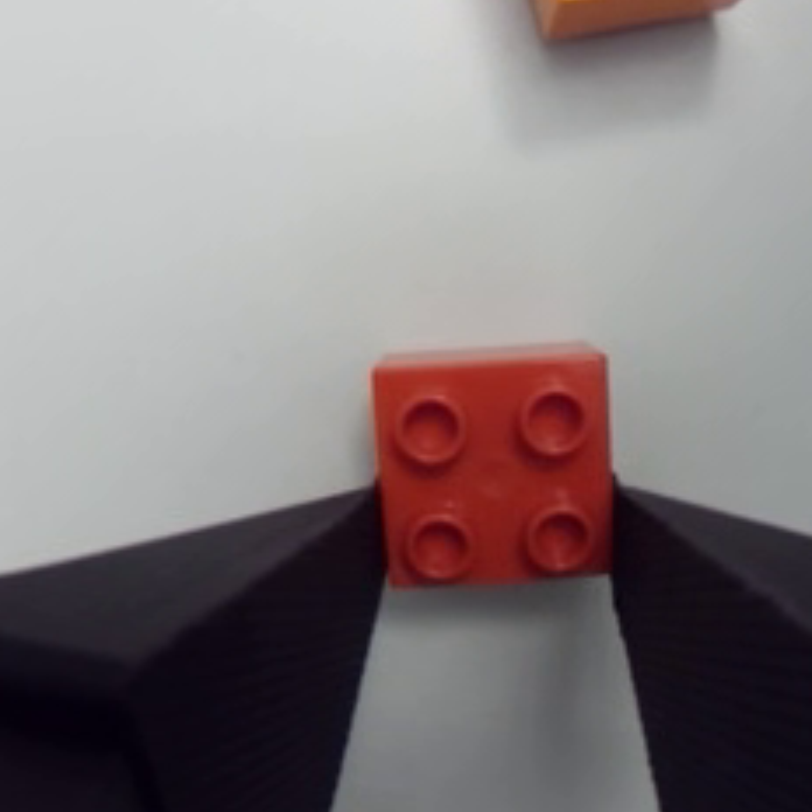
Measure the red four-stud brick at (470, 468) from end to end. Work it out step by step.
True size: about 3.2 cm
Edges: (374, 473), (612, 461)
Size in the image = sqrt((612 - 374)^2 + (473 - 461)^2) = 238 px
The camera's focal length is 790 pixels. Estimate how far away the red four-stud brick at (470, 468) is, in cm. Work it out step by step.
Depth = focal length * true size / size in the image = 790 * 3.2 / 238 = 10.6 cm
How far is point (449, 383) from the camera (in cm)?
10.4
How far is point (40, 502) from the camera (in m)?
0.121
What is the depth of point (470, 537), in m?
0.103
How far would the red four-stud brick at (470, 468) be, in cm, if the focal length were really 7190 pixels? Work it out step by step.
Depth = focal length * true size / size in the image = 7190 * 3.2 / 238 = 96.7 cm
